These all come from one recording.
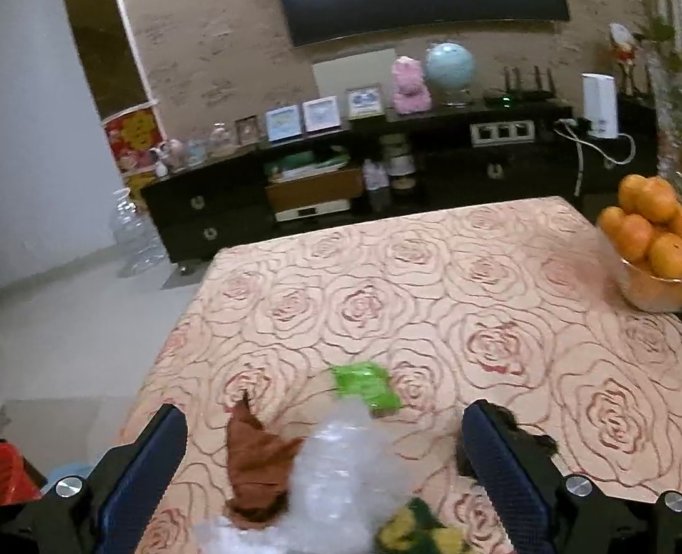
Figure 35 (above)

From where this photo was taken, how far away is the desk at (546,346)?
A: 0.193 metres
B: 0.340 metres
B: 0.340 metres
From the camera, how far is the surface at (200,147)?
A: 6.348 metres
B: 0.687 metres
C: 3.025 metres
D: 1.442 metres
D: 1.442 metres
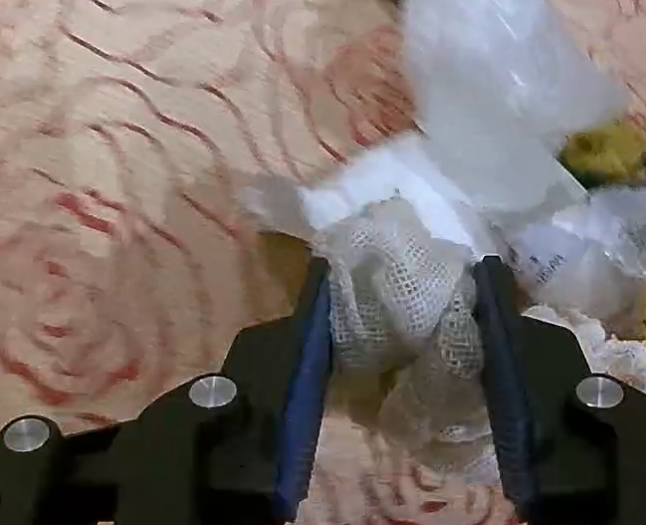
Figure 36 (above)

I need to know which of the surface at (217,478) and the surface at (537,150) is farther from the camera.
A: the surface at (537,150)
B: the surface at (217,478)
A: the surface at (537,150)
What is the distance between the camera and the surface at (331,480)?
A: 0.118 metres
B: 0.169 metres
B: 0.169 metres
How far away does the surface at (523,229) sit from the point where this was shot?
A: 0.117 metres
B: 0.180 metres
B: 0.180 metres
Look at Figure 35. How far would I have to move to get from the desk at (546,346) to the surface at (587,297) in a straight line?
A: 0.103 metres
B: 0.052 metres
A: 0.103 metres
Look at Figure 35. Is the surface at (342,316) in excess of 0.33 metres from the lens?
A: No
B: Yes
B: Yes
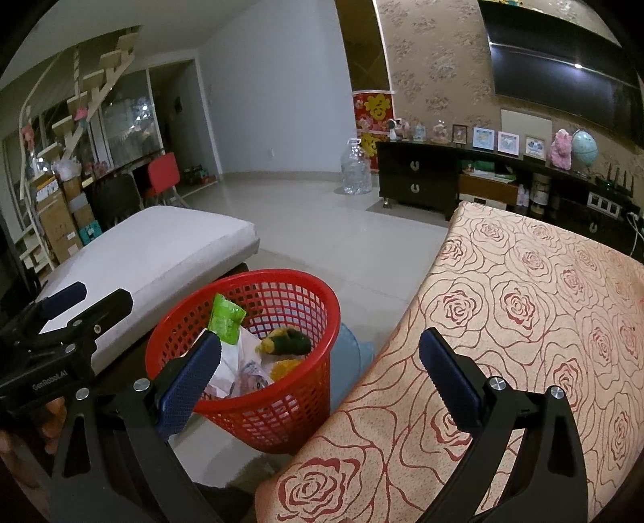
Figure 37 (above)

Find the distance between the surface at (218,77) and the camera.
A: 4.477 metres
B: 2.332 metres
B: 2.332 metres
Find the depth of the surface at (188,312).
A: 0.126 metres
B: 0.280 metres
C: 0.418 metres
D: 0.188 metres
B: 0.280 metres
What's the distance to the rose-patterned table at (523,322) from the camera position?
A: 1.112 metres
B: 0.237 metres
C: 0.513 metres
B: 0.237 metres
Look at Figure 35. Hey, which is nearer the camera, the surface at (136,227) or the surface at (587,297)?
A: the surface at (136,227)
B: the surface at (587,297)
B: the surface at (587,297)
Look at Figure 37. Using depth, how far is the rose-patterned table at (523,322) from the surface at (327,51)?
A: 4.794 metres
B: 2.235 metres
B: 2.235 metres
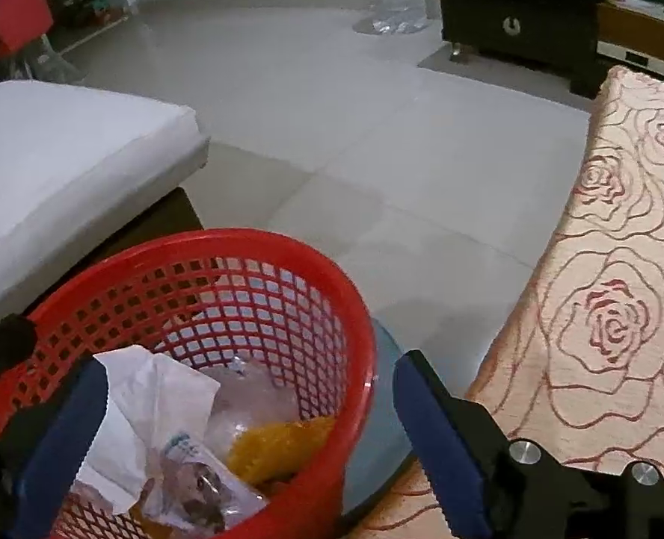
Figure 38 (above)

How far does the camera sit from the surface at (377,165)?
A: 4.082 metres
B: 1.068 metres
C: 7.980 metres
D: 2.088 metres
B: 1.068 metres
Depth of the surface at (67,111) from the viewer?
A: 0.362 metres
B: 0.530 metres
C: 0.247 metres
B: 0.530 metres
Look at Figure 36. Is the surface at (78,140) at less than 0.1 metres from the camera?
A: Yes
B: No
B: No
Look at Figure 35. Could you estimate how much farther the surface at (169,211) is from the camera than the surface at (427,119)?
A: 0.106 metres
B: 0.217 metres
B: 0.217 metres
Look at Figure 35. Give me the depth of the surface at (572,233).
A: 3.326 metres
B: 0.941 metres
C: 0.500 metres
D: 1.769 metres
C: 0.500 metres
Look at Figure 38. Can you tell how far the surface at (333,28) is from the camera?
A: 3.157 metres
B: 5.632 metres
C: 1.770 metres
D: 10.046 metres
C: 1.770 metres
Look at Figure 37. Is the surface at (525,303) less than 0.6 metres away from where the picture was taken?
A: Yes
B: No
A: Yes
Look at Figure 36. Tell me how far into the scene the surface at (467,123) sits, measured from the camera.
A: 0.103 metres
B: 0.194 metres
B: 0.194 metres
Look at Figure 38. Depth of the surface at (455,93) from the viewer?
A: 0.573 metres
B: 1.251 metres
B: 1.251 metres
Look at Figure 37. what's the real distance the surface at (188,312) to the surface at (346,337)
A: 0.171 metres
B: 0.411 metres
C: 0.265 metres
C: 0.265 metres
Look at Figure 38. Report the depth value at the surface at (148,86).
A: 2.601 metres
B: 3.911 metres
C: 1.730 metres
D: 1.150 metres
C: 1.730 metres
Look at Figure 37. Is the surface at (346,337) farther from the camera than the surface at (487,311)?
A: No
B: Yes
B: Yes
